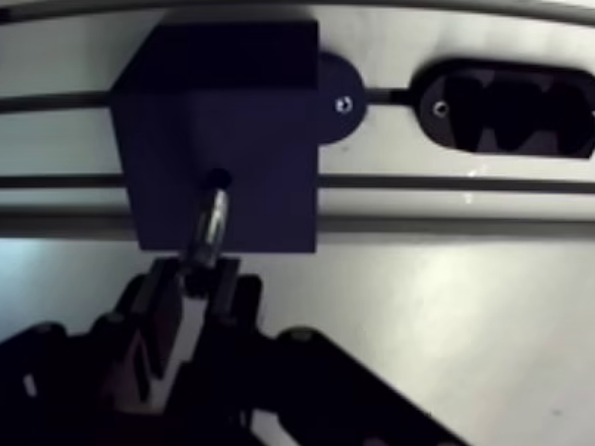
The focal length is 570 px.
How far back from the lens is the spot at pixel (408, 161), in m?

0.284

How far is the spot at pixel (572, 175) located from the spot at pixel (198, 126), in m?

0.208

Tell me how far into the scene the spot at pixel (198, 126) sits, measured from the camera. (Unit: m)

0.196

Quick one: depth of the spot at pixel (67, 250), in m?

0.315

the spot at pixel (104, 229) further from lens than the spot at pixel (544, 45)
Yes or no?

yes

Depth reading at the spot at pixel (403, 239), in m?

0.307

Tell me how far into the scene the spot at pixel (572, 175) sits, measured from the camera. (Unit: m)

0.287

What distance separates the spot at pixel (67, 250) from the spot at pixel (104, 229), in m?

0.029

